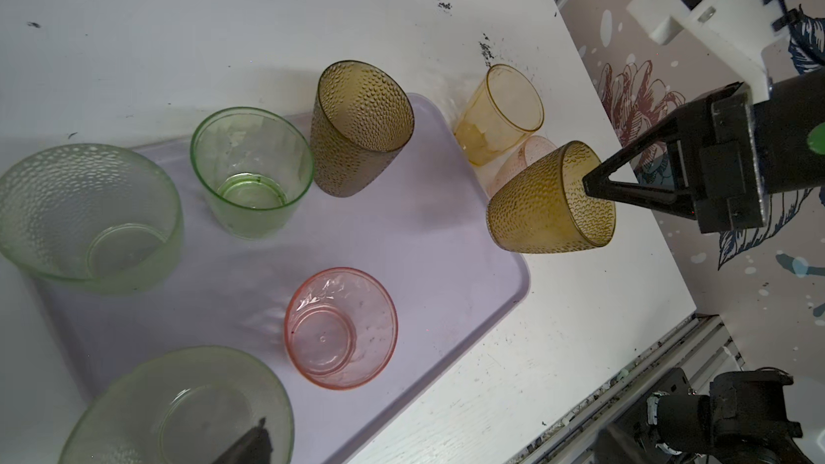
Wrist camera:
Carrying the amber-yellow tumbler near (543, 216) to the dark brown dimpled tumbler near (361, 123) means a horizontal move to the left in the frame.
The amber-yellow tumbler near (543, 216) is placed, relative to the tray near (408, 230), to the right in this shot.
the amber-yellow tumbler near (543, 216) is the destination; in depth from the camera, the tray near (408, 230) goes closer
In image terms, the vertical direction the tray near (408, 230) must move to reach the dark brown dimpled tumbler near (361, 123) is up.
